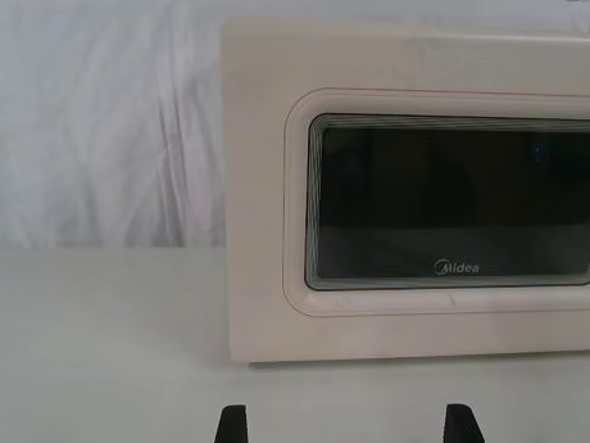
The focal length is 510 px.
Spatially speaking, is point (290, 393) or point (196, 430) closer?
point (196, 430)

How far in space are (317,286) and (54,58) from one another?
0.464m

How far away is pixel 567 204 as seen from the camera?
366 mm

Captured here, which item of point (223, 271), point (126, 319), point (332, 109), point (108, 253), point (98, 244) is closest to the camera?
point (332, 109)

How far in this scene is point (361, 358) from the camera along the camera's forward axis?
406mm

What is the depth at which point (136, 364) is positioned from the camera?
40.8cm

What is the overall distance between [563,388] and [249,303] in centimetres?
24.8

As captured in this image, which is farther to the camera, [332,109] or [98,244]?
[98,244]

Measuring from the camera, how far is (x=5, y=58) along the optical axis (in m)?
0.621

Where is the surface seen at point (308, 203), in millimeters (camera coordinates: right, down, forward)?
(9, -12, 345)

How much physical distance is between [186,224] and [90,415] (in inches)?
14.63

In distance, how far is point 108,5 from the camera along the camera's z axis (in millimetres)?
612

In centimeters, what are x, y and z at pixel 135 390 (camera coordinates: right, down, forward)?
(-11.9, 12.7, 37.8)

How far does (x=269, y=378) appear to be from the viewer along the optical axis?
38.8cm

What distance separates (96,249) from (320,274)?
374 mm

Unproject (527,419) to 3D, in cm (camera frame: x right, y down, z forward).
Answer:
(16.4, 13.9, 34.2)

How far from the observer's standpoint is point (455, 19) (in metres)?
0.638

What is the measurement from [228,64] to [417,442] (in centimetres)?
26.7

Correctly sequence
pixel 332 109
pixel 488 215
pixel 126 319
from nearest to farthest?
1. pixel 332 109
2. pixel 488 215
3. pixel 126 319

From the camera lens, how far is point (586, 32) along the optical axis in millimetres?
332

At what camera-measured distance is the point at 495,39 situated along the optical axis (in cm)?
31.6

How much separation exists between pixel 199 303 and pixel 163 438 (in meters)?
0.179

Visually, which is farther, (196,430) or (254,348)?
(254,348)
